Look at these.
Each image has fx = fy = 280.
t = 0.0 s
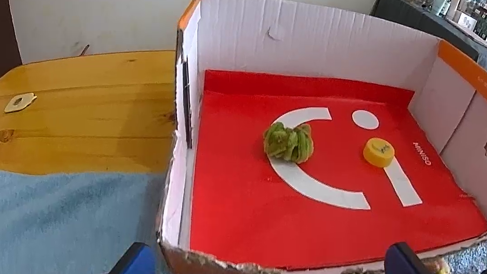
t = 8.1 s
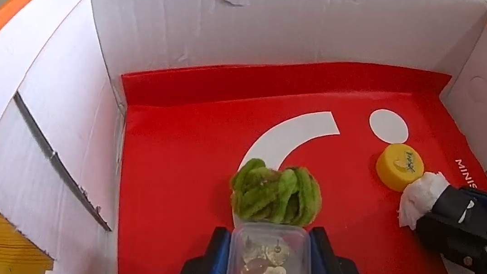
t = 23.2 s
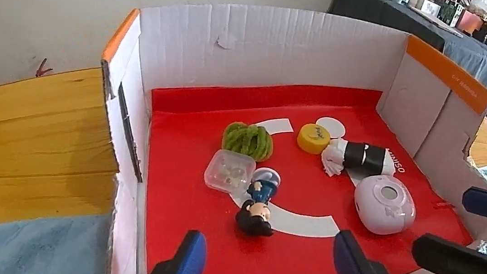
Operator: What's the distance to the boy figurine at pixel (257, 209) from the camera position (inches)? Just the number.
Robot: 6.9
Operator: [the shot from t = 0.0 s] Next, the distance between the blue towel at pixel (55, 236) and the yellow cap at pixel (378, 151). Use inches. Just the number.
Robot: 10.9
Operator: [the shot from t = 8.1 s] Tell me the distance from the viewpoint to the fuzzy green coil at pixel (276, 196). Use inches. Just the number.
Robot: 4.6
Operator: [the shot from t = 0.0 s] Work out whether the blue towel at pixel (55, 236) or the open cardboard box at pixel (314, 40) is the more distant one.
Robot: open cardboard box
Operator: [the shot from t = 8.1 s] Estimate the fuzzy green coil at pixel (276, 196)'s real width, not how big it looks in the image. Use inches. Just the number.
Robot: 0.9
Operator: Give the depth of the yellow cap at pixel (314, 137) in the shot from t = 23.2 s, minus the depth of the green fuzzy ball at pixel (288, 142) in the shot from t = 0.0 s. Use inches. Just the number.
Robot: 1.3
